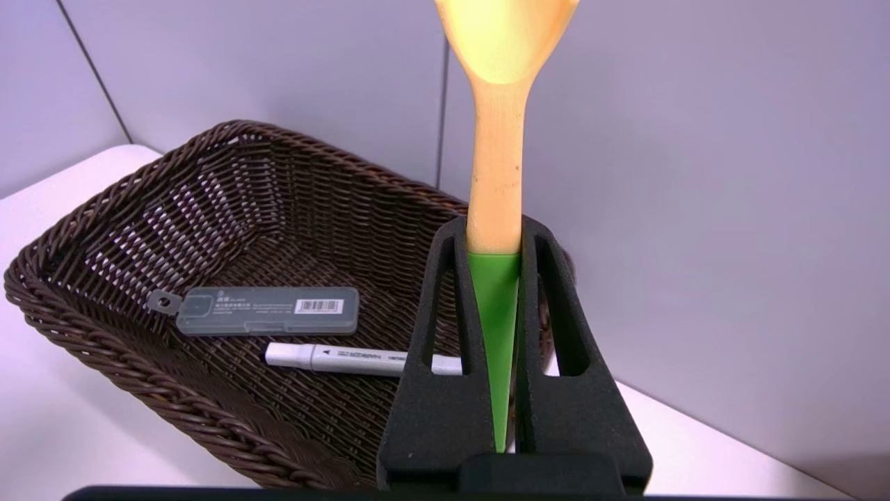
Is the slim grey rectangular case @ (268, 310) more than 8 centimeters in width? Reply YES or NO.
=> NO
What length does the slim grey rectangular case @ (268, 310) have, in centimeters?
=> 14.3
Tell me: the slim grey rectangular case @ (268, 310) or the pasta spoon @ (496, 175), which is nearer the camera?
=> pasta spoon
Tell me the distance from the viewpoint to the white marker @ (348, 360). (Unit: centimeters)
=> 31.1
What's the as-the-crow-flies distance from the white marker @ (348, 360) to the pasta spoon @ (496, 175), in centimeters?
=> 24.4
